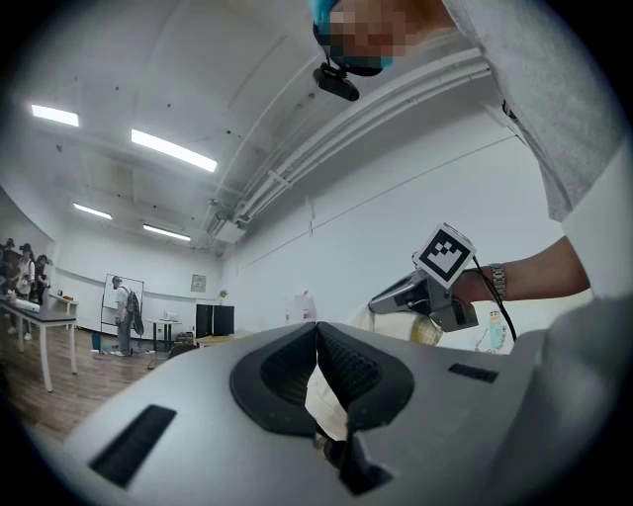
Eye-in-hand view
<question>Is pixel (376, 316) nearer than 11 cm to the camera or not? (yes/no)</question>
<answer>No.</answer>
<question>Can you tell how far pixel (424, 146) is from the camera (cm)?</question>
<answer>Approximately 114.2 cm.</answer>
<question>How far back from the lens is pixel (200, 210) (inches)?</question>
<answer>Approximately 122.7 in.</answer>
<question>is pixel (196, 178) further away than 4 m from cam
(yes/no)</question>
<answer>No.</answer>
